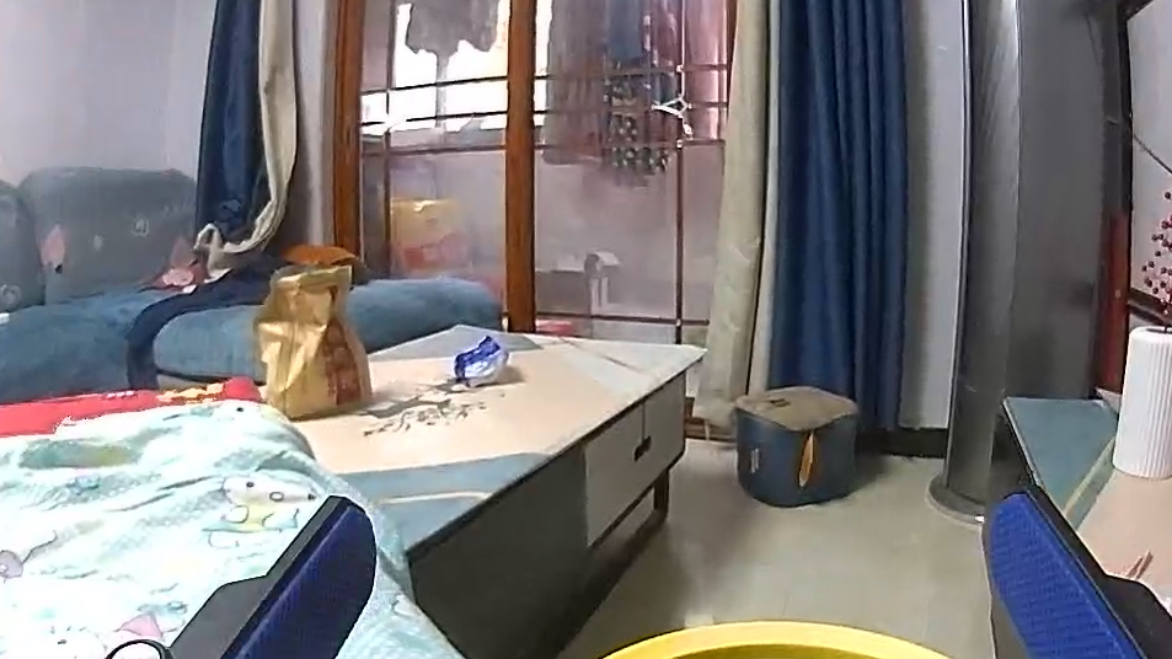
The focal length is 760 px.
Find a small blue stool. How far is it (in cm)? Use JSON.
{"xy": [797, 448], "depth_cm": 183.9}
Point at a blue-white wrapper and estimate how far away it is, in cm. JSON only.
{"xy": [481, 358], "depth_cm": 142.0}
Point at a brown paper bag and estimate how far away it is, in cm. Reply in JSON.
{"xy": [309, 343], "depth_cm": 114.4}
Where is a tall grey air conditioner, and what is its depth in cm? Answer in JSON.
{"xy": [1031, 159], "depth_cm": 161.7}
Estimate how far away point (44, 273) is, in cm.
213.1
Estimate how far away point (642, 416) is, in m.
1.50
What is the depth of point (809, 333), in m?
2.13
